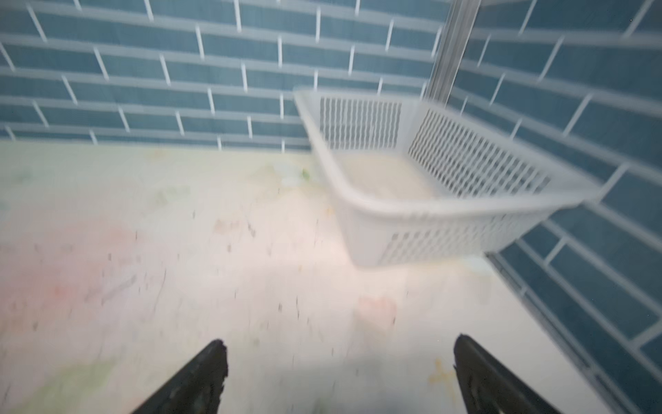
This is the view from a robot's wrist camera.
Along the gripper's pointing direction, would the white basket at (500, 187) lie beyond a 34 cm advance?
No
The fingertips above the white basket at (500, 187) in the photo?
No.
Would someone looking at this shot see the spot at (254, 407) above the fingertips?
No.
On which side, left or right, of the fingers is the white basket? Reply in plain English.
I'm going with right.
